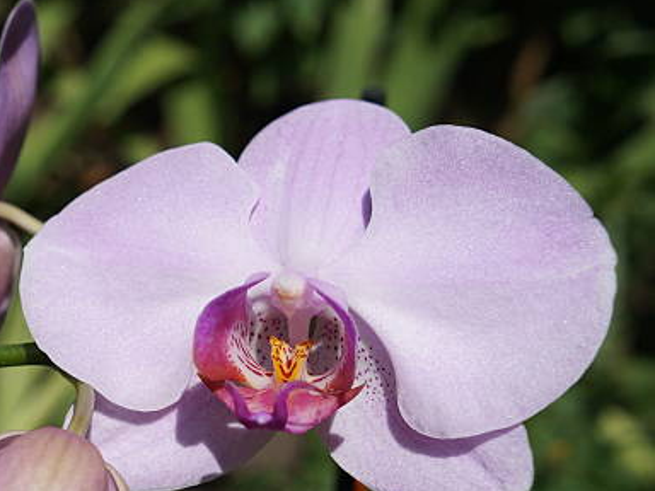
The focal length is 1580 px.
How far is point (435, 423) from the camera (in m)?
0.25
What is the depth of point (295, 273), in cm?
25.8
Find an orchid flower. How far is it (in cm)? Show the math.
Pixel: (328, 306)
Endpoints: (21, 295), (609, 306)
Apparent size = √((609 − 21)² + (306 − 295)²) = 588 px
Real size ≈ 9.5 cm
Depth = focal length × real size / apparent size = 1580 × 9.5 / 588 = 25.5 cm
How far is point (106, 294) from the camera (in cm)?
25.9
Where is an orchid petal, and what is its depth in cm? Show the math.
Pixel: (480, 280)
Endpoints: (446, 127), (507, 427)
Apparent size = √((507 − 446)² + (427 − 127)²) = 306 px
Real size ≈ 4.8 cm
Depth = focal length × real size / apparent size = 1580 × 4.8 / 306 = 24.8 cm
